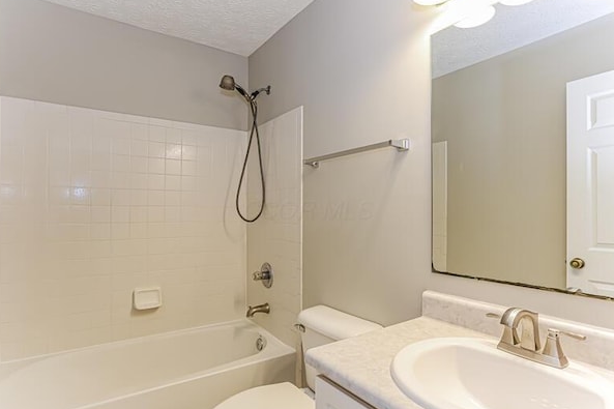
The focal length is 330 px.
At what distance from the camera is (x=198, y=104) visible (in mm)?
2316

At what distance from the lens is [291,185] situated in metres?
1.97

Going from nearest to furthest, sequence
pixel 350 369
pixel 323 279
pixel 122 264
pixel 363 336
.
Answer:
pixel 350 369 < pixel 363 336 < pixel 323 279 < pixel 122 264

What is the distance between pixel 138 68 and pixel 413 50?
1709 mm

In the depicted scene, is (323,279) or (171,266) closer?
(323,279)

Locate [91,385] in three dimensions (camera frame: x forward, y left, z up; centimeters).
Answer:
(183, 119, -100)

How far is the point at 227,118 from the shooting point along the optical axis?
95.6 inches

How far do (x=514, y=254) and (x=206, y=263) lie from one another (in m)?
1.89

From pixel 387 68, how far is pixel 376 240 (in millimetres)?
711

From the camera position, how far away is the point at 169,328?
2177 millimetres

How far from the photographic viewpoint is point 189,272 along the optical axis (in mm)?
2266

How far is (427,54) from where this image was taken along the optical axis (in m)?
1.23

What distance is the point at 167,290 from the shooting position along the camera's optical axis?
7.15 ft

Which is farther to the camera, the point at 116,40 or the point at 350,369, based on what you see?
the point at 116,40

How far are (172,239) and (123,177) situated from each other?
1.60 ft

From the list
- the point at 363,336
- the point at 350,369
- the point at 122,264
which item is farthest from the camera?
the point at 122,264

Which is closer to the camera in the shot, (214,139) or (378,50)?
(378,50)

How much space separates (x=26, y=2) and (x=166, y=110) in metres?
0.84

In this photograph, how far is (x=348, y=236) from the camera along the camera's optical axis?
157cm

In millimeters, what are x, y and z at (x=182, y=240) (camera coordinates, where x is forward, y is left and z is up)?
(2246, 836, -245)

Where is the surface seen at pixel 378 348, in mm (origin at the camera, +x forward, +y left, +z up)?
(921, -198, -399)

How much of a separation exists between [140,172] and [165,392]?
1285 mm

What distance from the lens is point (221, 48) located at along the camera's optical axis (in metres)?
2.35
